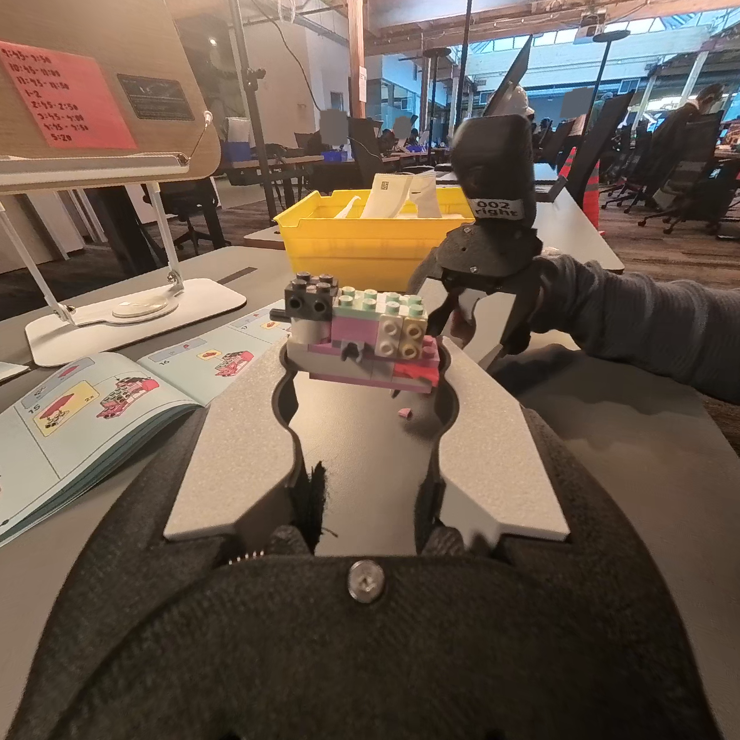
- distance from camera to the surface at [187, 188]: 253.7cm
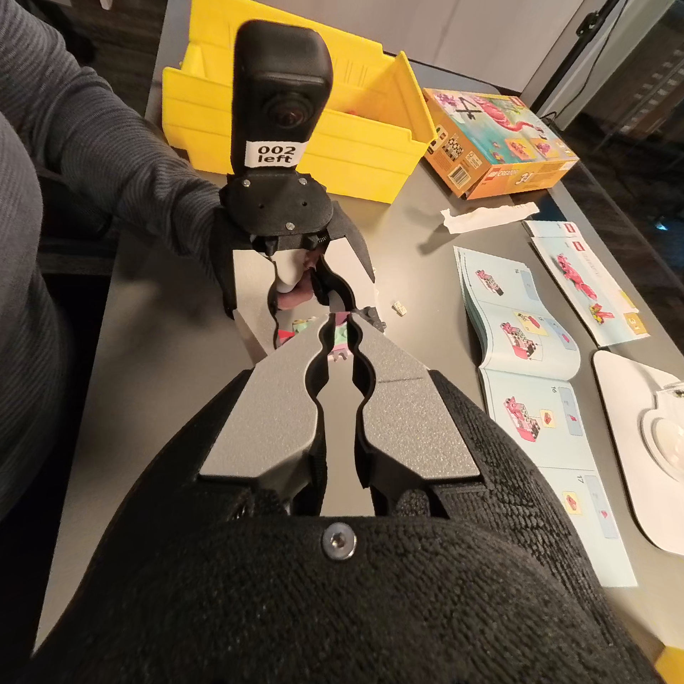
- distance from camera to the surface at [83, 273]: 37.3cm
